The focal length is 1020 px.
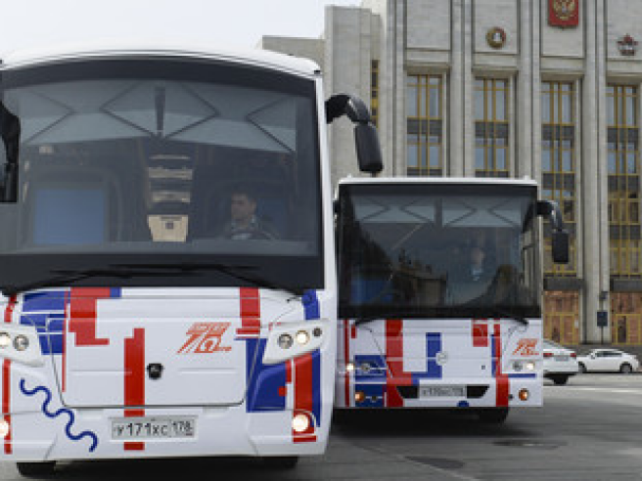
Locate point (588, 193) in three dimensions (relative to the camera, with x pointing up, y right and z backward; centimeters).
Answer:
(251, 1413, -5394)

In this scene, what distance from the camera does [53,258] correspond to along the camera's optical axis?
6.60 meters

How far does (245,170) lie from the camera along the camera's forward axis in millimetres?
7058

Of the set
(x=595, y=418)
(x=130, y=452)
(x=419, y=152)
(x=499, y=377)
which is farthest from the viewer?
(x=419, y=152)

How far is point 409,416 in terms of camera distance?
15.0 metres

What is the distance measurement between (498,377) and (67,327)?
5.97 m

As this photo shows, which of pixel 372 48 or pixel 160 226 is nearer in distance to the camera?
pixel 160 226

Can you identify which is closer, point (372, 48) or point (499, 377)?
point (499, 377)

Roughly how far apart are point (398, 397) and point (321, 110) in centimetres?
479

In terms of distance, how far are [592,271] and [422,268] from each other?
44.1 m

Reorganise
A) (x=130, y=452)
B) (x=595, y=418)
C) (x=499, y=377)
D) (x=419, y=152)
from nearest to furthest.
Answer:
(x=130, y=452) < (x=499, y=377) < (x=595, y=418) < (x=419, y=152)

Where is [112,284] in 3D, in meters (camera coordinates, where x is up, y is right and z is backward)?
(-0.28, -1.34, -6.60)

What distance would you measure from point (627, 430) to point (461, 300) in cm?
317

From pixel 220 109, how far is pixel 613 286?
49793mm

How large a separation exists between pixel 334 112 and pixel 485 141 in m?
47.3

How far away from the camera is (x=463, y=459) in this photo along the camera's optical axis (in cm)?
962

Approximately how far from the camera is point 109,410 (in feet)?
21.1

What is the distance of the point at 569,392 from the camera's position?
23.0 metres

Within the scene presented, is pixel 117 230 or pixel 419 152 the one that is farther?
pixel 419 152

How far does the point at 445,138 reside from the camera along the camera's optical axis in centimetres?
5392

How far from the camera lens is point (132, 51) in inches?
278

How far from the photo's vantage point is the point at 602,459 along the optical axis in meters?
9.57

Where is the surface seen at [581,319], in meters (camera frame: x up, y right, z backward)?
(-4.16, 13.78, -53.98)
